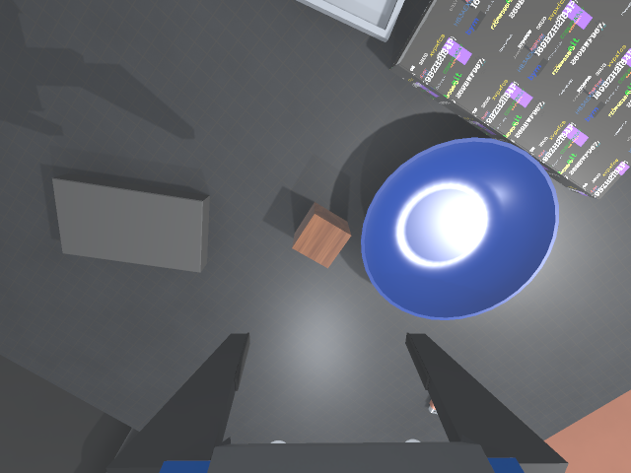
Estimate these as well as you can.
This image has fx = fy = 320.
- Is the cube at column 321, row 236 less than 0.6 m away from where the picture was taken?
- yes
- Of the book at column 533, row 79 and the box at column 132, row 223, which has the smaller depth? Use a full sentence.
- Between the book at column 533, row 79 and the box at column 132, row 223, the one that comes first in depth is the book.
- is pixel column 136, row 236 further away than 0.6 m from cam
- no
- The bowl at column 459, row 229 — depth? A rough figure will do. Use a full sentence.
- The camera sees the bowl at column 459, row 229 at a depth of 0.31 m.
